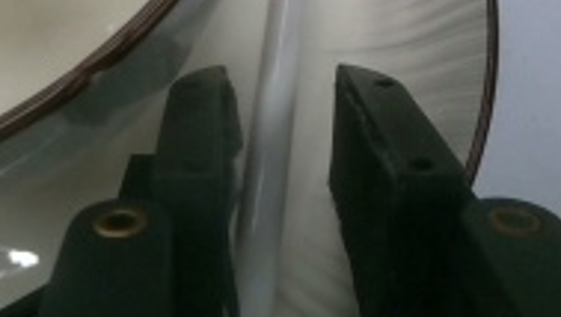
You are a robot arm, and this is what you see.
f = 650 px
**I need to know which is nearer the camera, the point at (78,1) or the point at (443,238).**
point at (443,238)

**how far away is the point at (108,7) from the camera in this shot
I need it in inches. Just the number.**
5.3

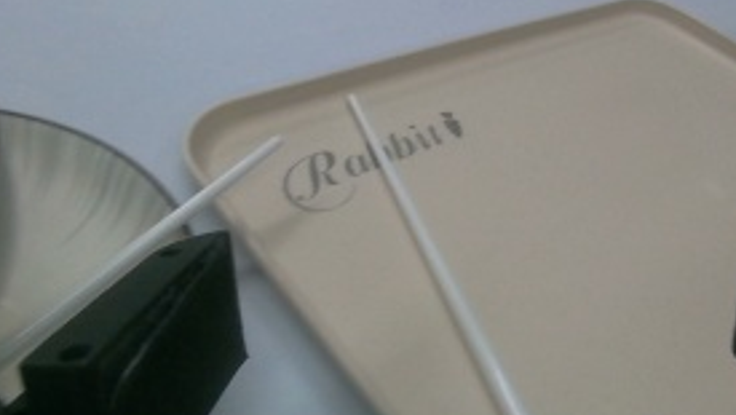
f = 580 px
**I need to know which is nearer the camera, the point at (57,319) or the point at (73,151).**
point at (57,319)

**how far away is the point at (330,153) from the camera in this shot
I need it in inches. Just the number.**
10.2

